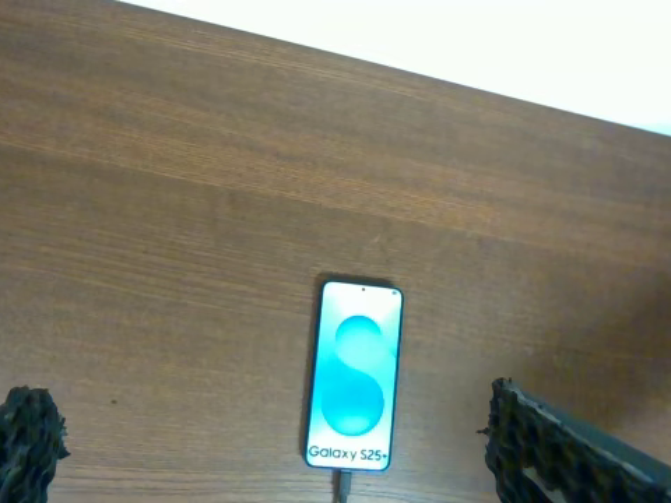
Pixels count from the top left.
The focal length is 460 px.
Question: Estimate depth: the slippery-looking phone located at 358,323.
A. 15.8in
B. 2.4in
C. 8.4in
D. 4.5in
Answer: A. 15.8in

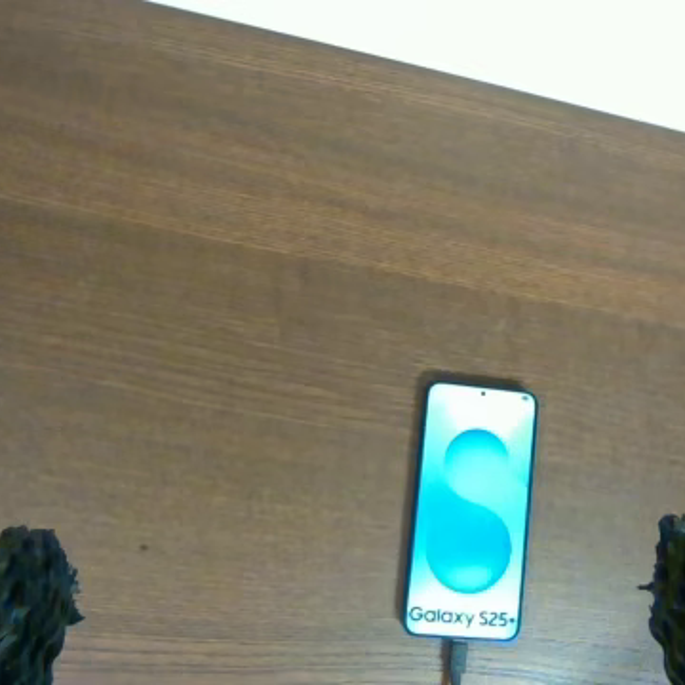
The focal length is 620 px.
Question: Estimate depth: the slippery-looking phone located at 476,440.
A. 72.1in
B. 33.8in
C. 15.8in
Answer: C. 15.8in

